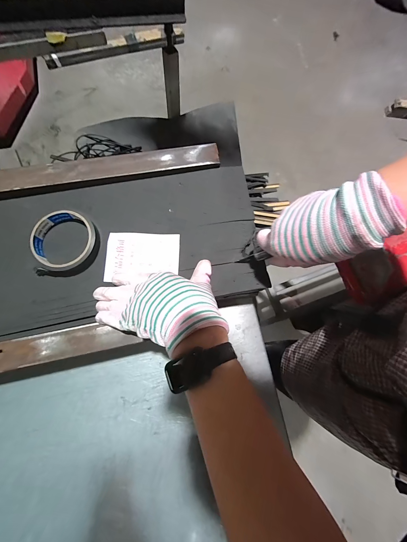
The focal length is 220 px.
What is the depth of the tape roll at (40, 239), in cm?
31.2
